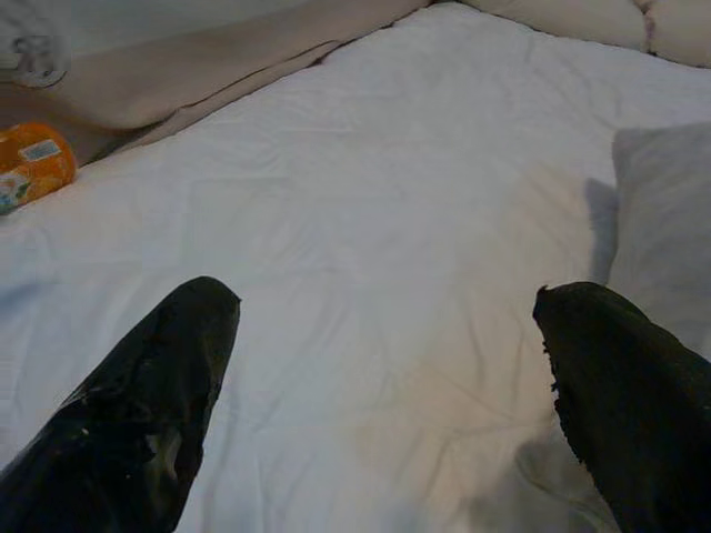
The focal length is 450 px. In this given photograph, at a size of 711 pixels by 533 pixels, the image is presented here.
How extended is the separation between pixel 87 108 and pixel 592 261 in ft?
1.538

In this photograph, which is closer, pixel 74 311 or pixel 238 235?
pixel 74 311

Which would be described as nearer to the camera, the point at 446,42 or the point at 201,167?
the point at 201,167

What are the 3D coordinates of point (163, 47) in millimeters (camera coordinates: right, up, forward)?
(-196, 223, 463)

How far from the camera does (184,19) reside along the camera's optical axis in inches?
18.68

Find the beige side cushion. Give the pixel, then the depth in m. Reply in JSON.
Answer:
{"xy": [221, 68], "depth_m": 0.522}

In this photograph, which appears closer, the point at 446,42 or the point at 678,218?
the point at 678,218

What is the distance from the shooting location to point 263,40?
0.573 metres

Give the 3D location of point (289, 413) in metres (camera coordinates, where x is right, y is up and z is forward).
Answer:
(-0.038, -0.088, 0.263)

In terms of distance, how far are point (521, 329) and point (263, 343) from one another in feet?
0.605

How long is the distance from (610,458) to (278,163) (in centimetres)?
40.4

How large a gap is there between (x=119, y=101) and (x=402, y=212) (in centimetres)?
28.7

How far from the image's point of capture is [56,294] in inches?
11.87

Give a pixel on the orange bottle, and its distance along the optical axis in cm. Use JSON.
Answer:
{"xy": [34, 163], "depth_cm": 35.4}

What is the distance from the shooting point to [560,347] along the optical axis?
9.2cm

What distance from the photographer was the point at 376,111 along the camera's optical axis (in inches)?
21.51

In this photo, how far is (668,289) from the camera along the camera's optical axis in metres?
0.235

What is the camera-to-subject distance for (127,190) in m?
0.386

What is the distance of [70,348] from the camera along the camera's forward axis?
27.8cm
